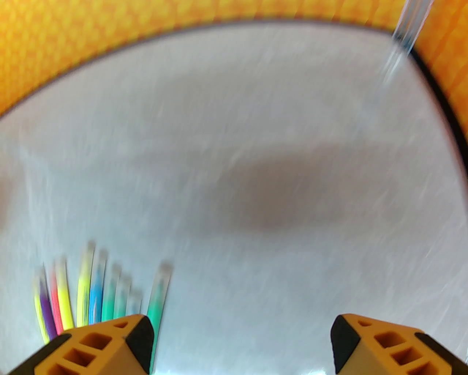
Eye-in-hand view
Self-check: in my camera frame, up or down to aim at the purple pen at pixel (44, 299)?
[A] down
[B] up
A
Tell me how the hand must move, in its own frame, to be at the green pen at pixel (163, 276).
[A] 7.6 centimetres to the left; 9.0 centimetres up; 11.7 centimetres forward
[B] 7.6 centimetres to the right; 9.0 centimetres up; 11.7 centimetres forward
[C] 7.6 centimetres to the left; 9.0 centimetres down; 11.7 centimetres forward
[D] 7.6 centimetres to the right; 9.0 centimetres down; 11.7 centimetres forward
C
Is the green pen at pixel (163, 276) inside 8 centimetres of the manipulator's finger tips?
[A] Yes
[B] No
B
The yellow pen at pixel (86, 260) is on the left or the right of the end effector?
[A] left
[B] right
A
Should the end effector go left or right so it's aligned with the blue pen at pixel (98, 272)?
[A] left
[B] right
A
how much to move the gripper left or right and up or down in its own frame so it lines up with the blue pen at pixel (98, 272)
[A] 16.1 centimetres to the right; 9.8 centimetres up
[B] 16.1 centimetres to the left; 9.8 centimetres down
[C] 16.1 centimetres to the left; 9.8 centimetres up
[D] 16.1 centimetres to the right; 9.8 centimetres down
B
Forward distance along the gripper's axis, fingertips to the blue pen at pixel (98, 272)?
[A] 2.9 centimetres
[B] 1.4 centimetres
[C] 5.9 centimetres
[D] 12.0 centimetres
D
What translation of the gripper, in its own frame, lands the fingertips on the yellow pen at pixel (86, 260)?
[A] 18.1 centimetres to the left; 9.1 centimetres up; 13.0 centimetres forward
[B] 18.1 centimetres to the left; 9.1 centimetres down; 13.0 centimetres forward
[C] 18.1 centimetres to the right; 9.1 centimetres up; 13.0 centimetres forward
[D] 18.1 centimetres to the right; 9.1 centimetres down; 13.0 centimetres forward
B
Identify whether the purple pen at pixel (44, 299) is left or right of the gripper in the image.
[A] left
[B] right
A
